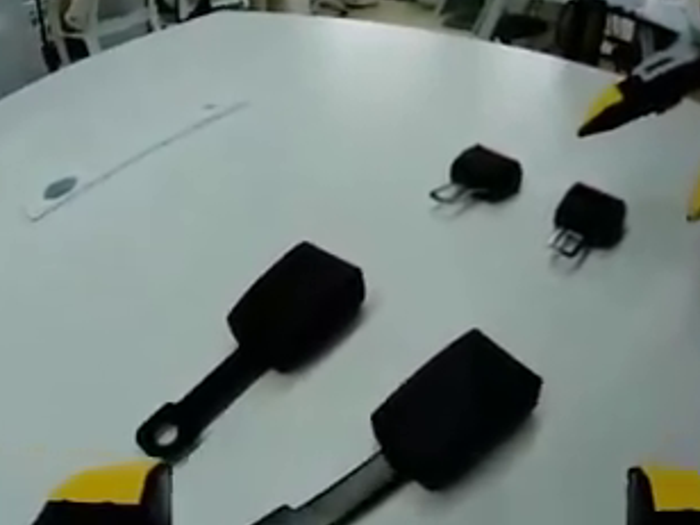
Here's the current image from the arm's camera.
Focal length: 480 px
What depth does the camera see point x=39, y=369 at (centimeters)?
about 26.1 cm
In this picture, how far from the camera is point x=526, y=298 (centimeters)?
about 29.1 cm
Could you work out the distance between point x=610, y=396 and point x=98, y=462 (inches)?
about 11.0 in
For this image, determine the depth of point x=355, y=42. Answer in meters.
about 0.756 m
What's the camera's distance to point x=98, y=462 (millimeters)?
about 216 mm
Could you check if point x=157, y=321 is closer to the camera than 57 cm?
yes
